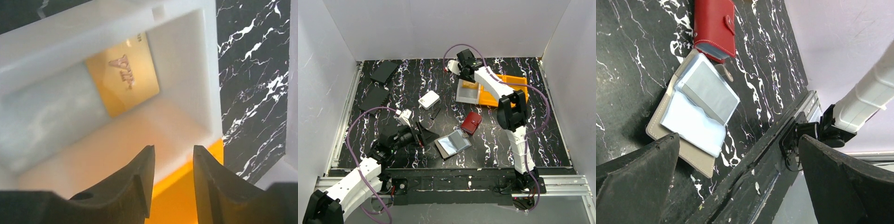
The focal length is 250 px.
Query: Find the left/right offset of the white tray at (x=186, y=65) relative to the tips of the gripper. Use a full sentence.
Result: The lateral offset of the white tray at (x=186, y=65) from the gripper fingertips is 0.9cm right.
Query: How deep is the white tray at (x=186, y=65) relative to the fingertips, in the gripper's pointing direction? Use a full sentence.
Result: The remaining forward travel before the fingers are even with the white tray at (x=186, y=65) is 5.4cm.
